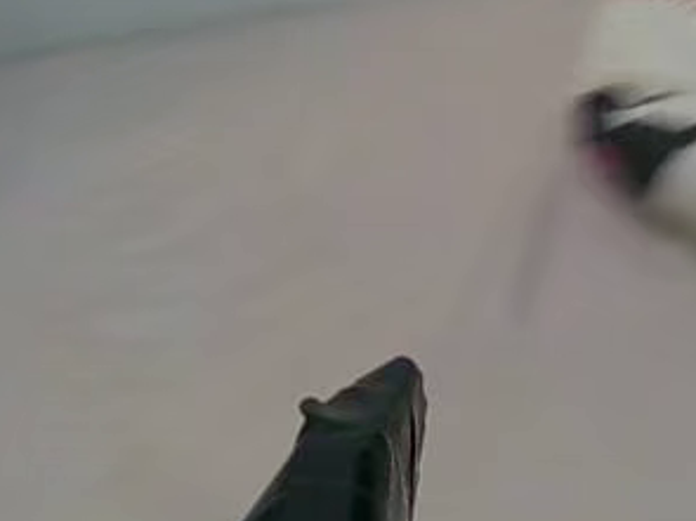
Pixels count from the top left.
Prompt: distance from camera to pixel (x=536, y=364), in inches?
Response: ~23.8 inches

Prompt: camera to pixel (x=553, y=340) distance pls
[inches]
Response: ~24.3 inches

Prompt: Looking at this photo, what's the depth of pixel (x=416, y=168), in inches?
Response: ~33.6 inches

